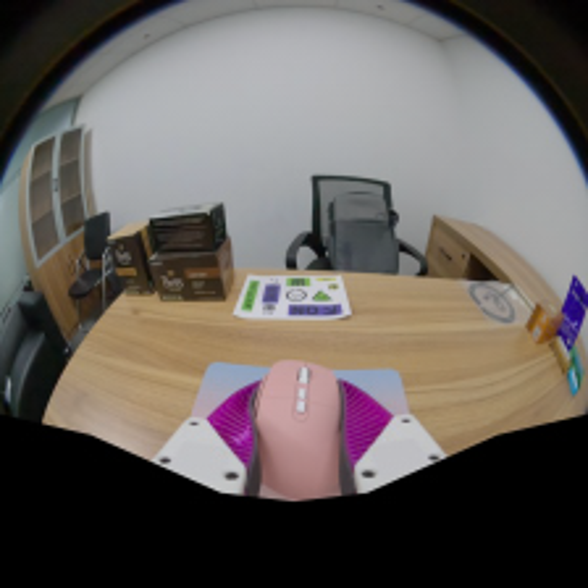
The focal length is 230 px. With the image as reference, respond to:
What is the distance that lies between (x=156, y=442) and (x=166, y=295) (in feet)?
0.998

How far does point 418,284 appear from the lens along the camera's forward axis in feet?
1.545

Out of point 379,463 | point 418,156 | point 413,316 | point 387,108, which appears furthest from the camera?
point 418,156

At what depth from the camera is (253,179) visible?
4.599 ft

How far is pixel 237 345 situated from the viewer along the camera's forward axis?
33.5 cm

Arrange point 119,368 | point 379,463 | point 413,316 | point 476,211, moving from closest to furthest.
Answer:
1. point 379,463
2. point 119,368
3. point 413,316
4. point 476,211

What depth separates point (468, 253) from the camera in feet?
2.575

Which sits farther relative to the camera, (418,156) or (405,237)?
(405,237)

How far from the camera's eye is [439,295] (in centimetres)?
43.5

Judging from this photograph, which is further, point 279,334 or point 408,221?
point 408,221

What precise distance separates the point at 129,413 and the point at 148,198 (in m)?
1.814

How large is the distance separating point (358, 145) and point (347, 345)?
1419mm

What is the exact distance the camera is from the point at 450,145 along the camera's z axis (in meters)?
1.106

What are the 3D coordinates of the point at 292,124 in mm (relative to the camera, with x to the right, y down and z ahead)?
(-11, -1084, 1181)

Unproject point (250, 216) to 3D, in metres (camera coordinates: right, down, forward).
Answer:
(-0.310, -0.545, 1.548)

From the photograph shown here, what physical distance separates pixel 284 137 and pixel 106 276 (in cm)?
171.4

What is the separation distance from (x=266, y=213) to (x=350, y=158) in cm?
69.6

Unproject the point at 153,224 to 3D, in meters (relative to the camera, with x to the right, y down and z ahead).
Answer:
(-0.265, -0.130, 0.358)

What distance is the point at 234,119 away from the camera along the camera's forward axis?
1153 mm

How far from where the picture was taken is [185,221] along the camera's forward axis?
353 millimetres

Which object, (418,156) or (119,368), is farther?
(418,156)

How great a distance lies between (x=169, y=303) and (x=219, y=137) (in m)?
1.365

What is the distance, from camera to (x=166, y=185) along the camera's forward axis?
4.590ft
